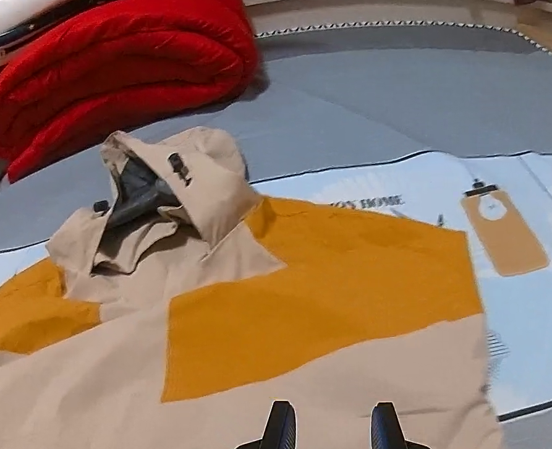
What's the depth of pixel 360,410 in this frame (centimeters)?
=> About 22.3 centimeters
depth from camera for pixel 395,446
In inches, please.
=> About 3.2 inches
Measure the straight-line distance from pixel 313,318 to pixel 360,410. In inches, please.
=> About 3.1 inches
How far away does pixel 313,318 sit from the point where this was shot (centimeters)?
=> About 27.8 centimeters
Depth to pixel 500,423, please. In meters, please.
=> About 0.208 meters
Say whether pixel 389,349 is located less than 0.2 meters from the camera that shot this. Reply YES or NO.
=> NO
